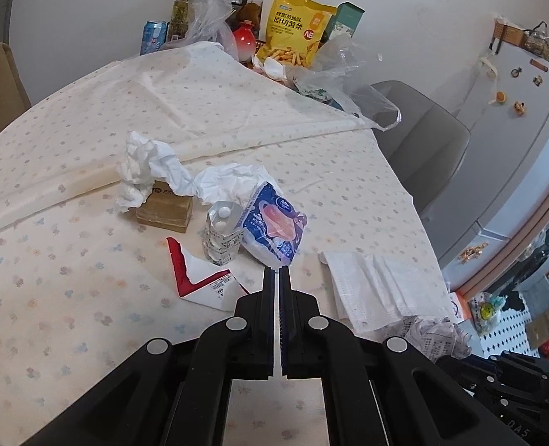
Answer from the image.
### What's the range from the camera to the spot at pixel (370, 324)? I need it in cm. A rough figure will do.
19 centimetres

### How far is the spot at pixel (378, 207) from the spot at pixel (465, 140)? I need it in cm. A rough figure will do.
54 centimetres

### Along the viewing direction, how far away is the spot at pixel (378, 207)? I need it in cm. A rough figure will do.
34 centimetres

